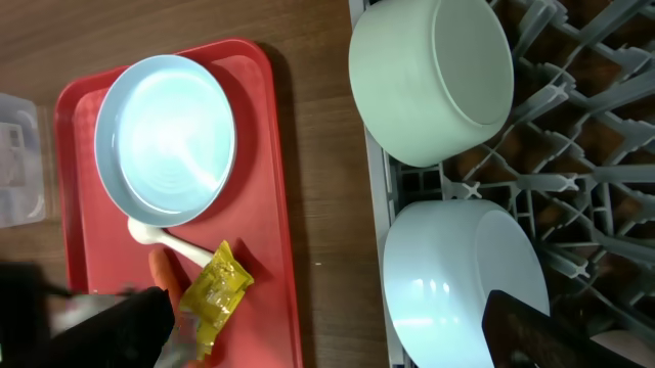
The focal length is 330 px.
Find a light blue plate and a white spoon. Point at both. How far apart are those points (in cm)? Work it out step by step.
Light blue plate: at (165, 137), depth ~ 37.3 cm
White spoon: at (169, 241), depth ~ 37.0 cm
Offset in the image plane ~ 11.7 cm
Depth offset = 37.3 - 37.0 = 0.3 cm
Total distance = sqrt(offset in the image plane**2 + depth offset**2) = sqrt(11.7**2 + 0.3**2) = 11.7 cm
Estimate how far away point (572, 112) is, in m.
0.258
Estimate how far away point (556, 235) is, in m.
0.258
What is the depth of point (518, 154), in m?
0.271
